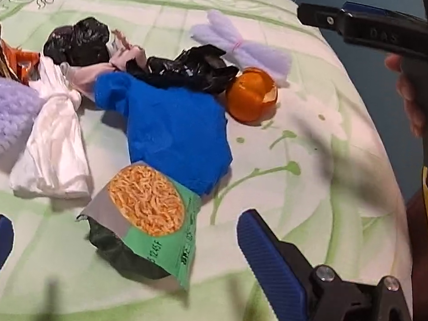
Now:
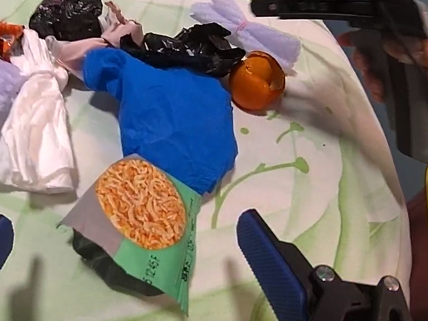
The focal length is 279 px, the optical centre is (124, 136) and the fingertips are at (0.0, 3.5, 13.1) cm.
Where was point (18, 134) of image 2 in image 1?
[41, 147]
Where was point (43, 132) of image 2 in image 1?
[62, 145]
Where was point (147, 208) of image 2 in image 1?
[151, 203]
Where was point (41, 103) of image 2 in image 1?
[60, 121]
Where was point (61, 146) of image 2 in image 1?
[78, 157]
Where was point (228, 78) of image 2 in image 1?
[224, 94]
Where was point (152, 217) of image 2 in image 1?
[155, 211]
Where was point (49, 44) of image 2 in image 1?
[63, 69]
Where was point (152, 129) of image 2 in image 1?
[155, 140]
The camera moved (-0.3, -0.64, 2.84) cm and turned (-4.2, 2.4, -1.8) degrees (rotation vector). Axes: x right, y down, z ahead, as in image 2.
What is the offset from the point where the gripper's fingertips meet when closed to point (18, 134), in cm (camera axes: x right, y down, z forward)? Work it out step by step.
Match in image 1: (41, 147)
Lens distortion: too large to triangulate
Depth by eye ≈ 14.7 cm
Right of the camera ≈ -5.9 cm
Down from the camera ≈ -0.2 cm
Offset = (right, down, depth) - fingertips = (-5.9, -0.2, 14.7) - (0.0, 3.5, 13.1) = (-5.9, -3.7, 1.6) cm
Is that point where the fingertips would close? no
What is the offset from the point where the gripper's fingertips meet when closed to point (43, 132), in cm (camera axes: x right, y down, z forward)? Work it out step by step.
Match in image 1: (62, 145)
Lens distortion: too large to triangulate
Depth by eye ≈ 16.1 cm
Right of the camera = (x - centre x) * depth / focal length = (43 - 124) * 16.1 / 279 = -4.7 cm
Down from the camera = (y - centre y) * depth / focal length = (132 - 136) * 16.1 / 279 = -0.2 cm
Offset = (right, down, depth) - fingertips = (-4.7, -0.2, 16.1) - (0.0, 3.5, 13.1) = (-4.7, -3.7, 3.0) cm
Is that point where the fingertips would close? no
